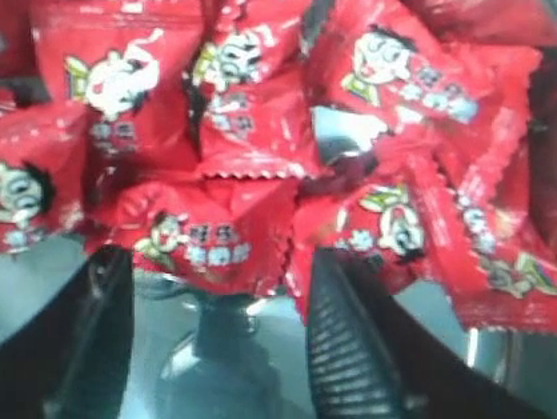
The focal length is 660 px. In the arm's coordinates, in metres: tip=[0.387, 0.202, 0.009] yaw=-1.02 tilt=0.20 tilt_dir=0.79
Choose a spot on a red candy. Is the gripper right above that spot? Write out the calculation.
Red candy: pixel (204, 232)
Spot straight below the gripper: (223, 293)
Gap right in the picture ≈ -0.003 m
Gap up in the picture ≈ 0.012 m
Picture right, in the arm's axes = (cos(yaw), sin(yaw)) = (cos(-1.02), sin(-1.02)) = (0.523, -0.852)
Picture up, in the arm's axes = (-sin(yaw), cos(yaw)) = (0.852, 0.523)
Move = gap right × picture right + gap up × picture up = -0.003 × (0.523, -0.852) + 0.012 × (0.852, 0.523) = (0.009, 0.009) m
Goal = tip + move = (0.387, 0.202) + (0.009, 0.009) = (0.396, 0.211) m
Distance to move = √(0.009² + 0.009²) = 0.013 m
Lined up (within 0.02 m)? 0.013 < 0.02, so yes
